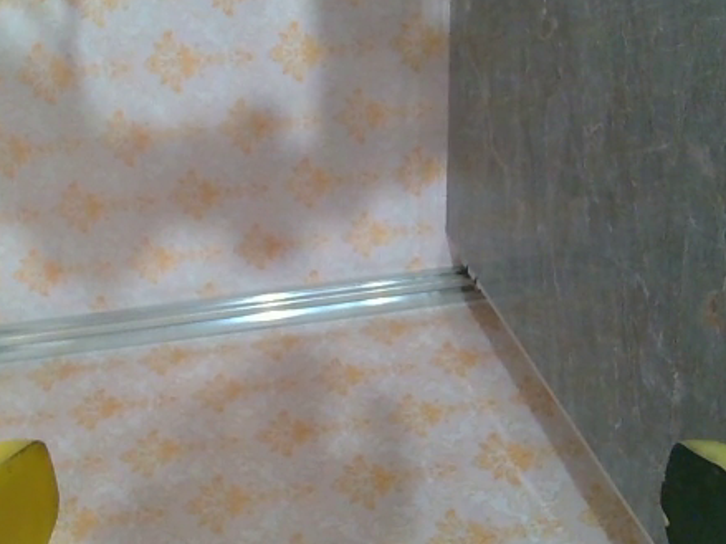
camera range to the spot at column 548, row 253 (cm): 50
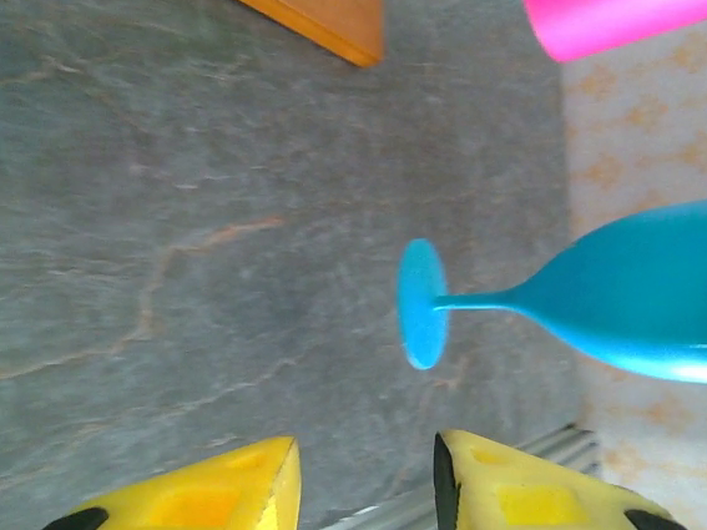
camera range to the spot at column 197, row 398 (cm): 25
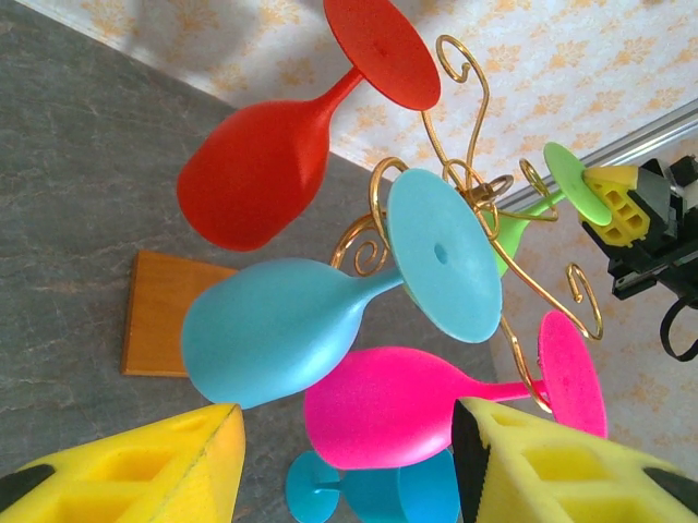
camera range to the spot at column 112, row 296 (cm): 41
